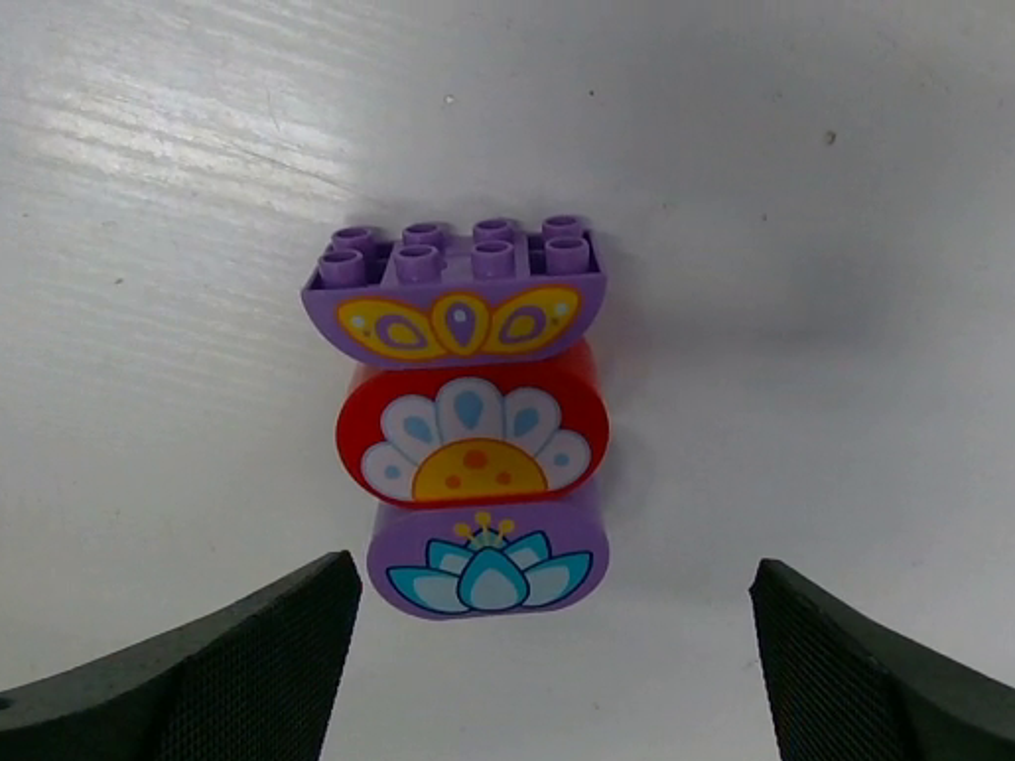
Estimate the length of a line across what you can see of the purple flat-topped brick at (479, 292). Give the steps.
Actual span ≈ 6.2 cm
Edge pixels: (304, 302), (605, 285)
Span in the image = √((605 - 304)² + (302 - 285)²) = 301 px
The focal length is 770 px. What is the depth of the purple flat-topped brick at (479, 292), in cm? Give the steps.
Distance from the camera = focal length × actual span / span in the image = 770 × 6.2 / 301 = 15.9 cm
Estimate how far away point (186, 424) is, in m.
0.207
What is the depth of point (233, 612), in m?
0.112
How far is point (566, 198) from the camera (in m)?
0.182
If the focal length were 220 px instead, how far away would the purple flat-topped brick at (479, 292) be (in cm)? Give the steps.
Distance from the camera = focal length × actual span / span in the image = 220 × 6.2 / 301 = 4.5 cm
